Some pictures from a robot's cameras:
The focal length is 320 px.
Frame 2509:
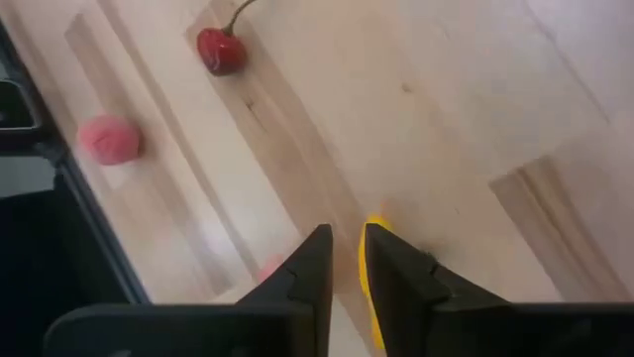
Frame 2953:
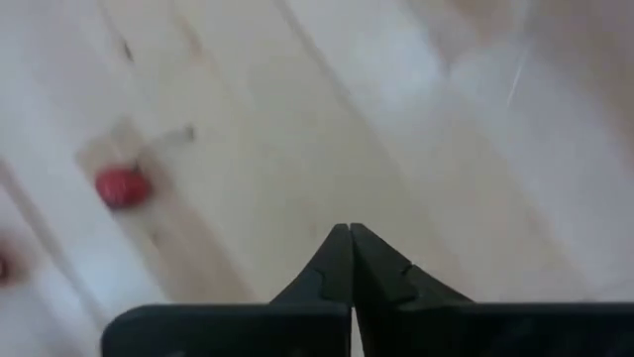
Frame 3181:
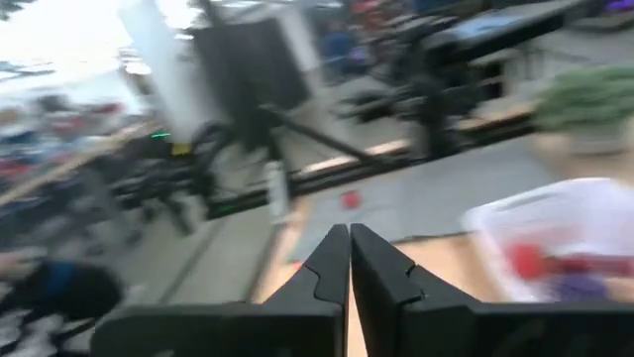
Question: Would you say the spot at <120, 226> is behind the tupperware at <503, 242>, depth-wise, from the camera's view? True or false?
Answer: True

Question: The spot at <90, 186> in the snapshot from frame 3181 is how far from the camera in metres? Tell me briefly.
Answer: 3.051m.

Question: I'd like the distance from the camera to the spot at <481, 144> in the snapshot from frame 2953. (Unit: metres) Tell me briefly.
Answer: Its depth is about 0.145m.

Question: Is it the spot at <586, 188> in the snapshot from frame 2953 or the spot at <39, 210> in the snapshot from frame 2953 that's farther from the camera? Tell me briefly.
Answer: The spot at <39, 210> in the snapshot from frame 2953, it's more distant.

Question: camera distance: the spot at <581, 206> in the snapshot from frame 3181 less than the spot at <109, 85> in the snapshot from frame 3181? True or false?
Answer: True

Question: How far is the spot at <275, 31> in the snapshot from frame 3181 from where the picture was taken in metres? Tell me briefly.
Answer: The depth is 4.645m.

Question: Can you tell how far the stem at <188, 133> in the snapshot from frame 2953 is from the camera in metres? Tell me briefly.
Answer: Depth: 0.156m.

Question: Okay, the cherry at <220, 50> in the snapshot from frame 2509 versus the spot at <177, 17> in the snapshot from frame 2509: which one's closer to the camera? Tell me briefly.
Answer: That's the cherry at <220, 50> in the snapshot from frame 2509.

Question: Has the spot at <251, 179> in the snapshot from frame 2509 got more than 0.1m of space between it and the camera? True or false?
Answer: True

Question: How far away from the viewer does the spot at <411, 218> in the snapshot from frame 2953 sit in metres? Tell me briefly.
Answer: Roughly 0.151m.

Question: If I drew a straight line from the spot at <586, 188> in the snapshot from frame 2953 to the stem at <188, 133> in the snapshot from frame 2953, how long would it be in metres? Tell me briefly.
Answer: Just about 0.186m.

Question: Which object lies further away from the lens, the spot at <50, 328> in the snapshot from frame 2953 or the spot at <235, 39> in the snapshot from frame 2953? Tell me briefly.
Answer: The spot at <50, 328> in the snapshot from frame 2953 is further.

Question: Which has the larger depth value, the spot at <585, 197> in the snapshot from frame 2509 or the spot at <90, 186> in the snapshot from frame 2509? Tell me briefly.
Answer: The spot at <90, 186> in the snapshot from frame 2509 is further away.

